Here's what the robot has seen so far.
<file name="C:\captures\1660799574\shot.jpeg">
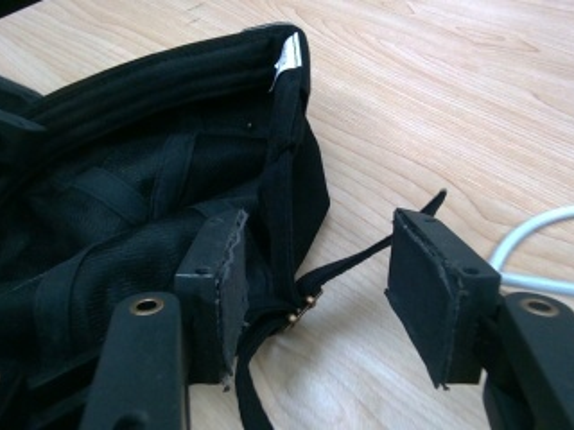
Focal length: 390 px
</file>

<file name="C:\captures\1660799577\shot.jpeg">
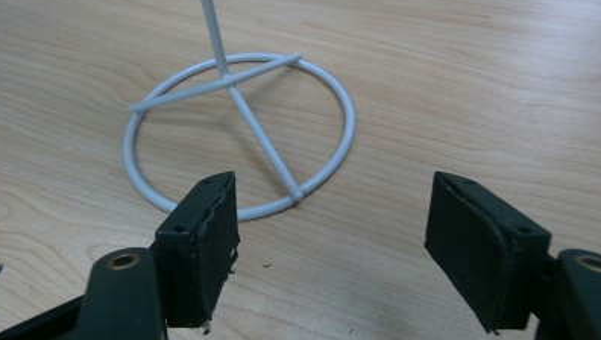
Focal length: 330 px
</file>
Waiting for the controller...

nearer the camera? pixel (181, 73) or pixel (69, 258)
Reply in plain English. Looks like pixel (69, 258).
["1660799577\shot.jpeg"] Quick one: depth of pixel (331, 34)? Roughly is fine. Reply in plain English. Pixel (331, 34) sits about 26 centimeters away.
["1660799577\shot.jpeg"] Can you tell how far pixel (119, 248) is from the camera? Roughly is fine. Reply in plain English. 15 centimeters from the camera.
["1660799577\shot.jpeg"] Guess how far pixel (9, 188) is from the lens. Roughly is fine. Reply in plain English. Maybe 18 centimeters.
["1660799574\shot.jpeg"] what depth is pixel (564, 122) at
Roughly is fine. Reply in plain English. Close to 23 centimeters.
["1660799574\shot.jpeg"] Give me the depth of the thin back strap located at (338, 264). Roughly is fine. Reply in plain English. Approximately 17 centimeters.
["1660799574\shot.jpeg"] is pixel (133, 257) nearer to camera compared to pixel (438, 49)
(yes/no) yes
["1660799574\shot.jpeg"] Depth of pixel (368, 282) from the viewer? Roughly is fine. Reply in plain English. It's 17 centimeters away.
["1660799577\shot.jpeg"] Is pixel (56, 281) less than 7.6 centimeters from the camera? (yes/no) no
